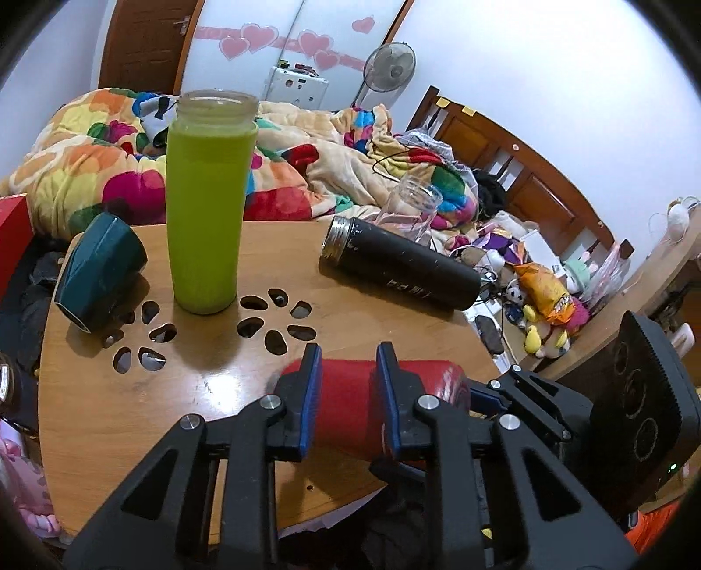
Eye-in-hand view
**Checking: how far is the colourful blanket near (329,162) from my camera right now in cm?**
63.4 cm.

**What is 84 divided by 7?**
84 divided by 7 is 12.

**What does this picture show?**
A gripper reaches towards a red cylindrical object on a wooden table that also holds bottles and a cup, with a messy bed covered in colourful bedding behind it.

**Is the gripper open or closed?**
Open

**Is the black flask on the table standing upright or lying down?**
The black flask is lying on its side.

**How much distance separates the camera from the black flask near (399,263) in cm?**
31.3 cm.

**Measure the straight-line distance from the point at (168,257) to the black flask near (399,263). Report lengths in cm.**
26.8 cm.

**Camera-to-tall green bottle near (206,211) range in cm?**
15.5 cm.

